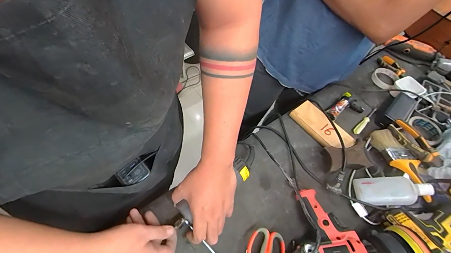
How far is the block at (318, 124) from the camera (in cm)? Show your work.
Edges: (299, 105), (348, 147)
Real size across the line of sight ≈ 18.3 cm
Size in pixels = sqrt((348 - 299)^2 + (147 - 105)^2) = 65 px
Focal length ≈ 220 px
Distance = focal length * real size / size in pixels = 220 * 18.3 / 65 = 61.9 cm
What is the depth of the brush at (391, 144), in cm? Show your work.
Edges: (372, 132), (422, 182)
Real size across the line of sight ≈ 17.6 cm
Size in pixels = sqrt((422 - 372)^2 + (182 - 132)^2) = 71 px
Distance = focal length * real size / size in pixels = 220 * 17.6 / 71 = 54.5 cm
